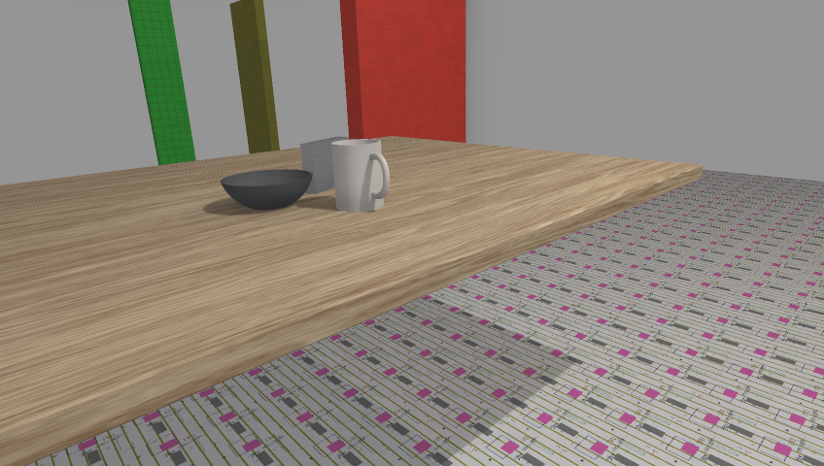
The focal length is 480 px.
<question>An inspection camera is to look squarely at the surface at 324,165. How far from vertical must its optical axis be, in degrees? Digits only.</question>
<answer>90</answer>
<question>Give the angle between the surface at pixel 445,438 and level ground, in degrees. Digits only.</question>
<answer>0</answer>
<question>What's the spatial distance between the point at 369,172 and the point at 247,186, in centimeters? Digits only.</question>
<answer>17.9</answer>
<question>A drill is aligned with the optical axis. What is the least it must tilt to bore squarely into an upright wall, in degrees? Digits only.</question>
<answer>17</answer>
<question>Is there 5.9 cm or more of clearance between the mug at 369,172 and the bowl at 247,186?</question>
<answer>no</answer>
